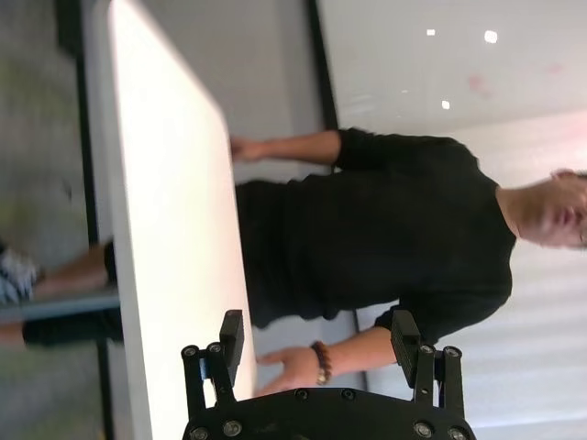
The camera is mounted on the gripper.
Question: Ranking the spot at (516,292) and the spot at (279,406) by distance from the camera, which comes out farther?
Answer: spot at (516,292)

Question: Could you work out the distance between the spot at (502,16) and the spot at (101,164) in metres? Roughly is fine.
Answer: 1.7

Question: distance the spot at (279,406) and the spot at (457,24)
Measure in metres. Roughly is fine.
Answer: 1.6

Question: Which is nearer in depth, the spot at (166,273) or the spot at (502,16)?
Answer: spot at (166,273)

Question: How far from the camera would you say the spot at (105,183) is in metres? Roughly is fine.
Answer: 1.5

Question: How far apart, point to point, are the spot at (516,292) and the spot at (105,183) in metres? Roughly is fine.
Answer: 1.6

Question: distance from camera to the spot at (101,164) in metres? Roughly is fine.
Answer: 1.5

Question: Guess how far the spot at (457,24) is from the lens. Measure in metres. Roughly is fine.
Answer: 1.3

